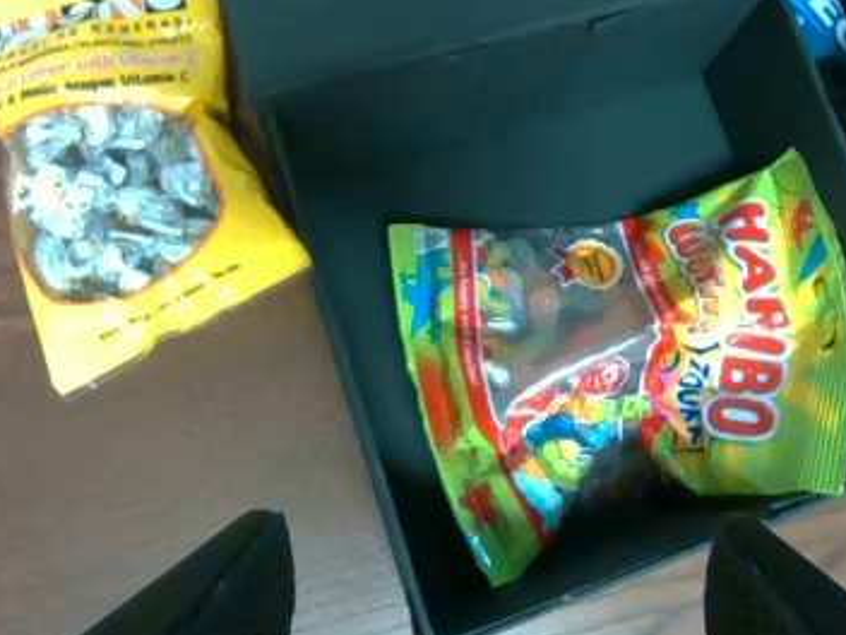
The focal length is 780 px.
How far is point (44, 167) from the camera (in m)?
0.285
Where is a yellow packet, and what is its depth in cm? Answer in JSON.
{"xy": [80, 25], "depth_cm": 29.2}
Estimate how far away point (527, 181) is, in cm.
34.0
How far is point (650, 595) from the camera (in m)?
0.316
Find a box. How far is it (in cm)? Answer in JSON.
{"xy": [513, 20], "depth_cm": 26.6}
